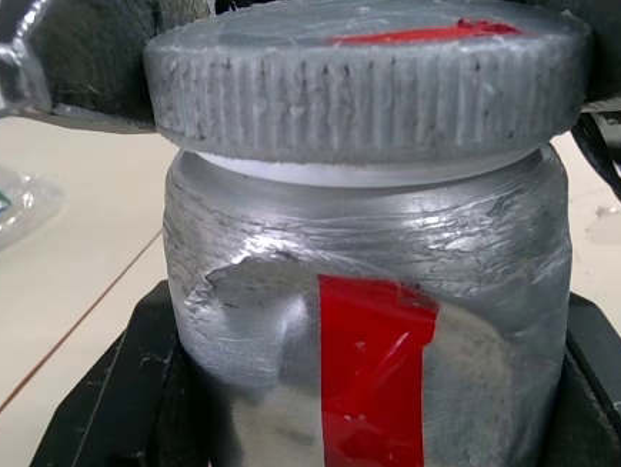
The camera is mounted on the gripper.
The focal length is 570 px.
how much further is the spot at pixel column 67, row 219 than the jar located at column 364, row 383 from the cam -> 15.6 inches
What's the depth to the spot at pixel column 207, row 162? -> 2.4 inches
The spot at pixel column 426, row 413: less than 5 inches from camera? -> yes
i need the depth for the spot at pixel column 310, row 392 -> 2.4 inches
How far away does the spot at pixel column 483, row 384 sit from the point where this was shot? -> 2.4 inches
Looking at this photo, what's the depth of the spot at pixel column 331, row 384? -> 2.4 inches
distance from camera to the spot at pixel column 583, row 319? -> 2.9 inches
